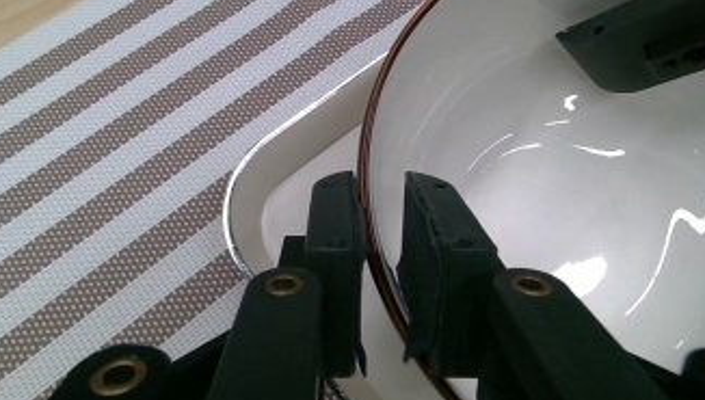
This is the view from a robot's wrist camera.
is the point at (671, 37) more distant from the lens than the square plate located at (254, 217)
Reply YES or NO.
NO
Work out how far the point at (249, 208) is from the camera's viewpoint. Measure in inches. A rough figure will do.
6 inches
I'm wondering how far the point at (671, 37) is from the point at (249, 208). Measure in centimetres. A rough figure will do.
12 centimetres
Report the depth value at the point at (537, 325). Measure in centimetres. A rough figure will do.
6 centimetres
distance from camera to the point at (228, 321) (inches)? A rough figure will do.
6 inches
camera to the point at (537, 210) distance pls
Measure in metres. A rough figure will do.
0.15 metres
